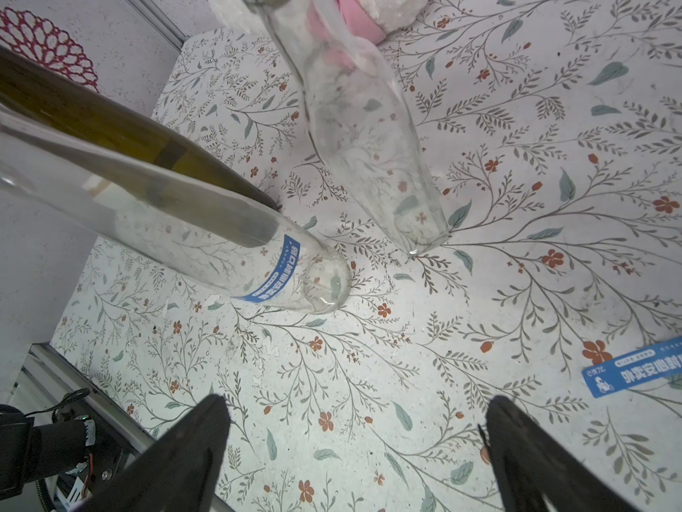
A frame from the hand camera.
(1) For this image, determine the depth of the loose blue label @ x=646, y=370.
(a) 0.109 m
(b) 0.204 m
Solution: b
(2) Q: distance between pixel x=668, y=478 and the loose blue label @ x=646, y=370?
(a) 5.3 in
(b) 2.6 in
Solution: b
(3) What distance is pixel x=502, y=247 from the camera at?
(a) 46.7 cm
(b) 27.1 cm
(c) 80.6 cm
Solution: b
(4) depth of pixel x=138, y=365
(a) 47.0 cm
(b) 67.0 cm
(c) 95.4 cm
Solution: a
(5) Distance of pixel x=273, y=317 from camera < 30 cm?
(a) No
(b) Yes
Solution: a
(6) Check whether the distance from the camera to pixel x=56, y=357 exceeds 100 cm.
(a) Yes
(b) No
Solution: b
